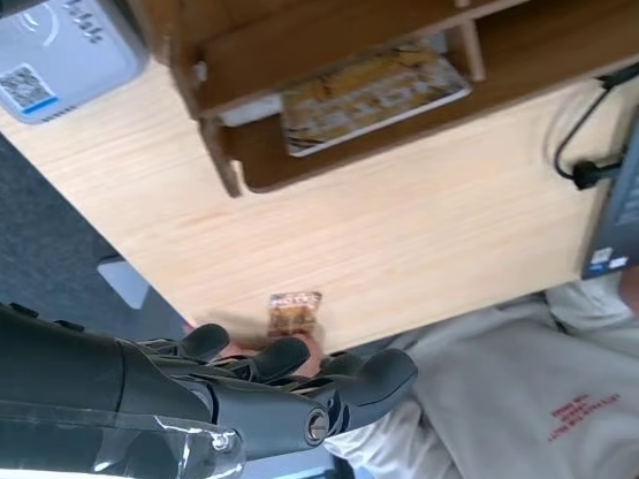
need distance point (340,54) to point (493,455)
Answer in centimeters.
56.4 cm

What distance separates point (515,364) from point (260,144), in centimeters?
Around 57.0 cm, point to point.

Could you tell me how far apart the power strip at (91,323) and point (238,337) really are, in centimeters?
I can't answer that: there isn't a power strip in the photo.

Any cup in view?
No

